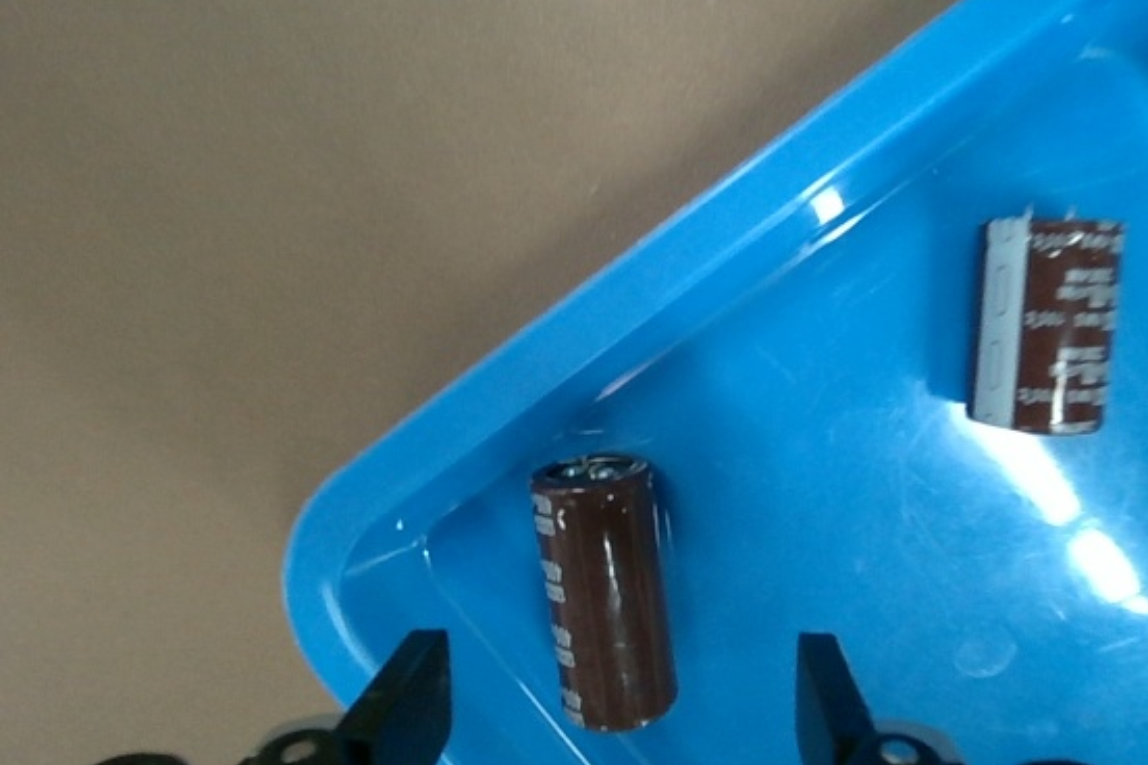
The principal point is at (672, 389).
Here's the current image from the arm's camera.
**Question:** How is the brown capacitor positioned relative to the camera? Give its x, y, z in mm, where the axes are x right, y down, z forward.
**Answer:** (-15, 46, 183)

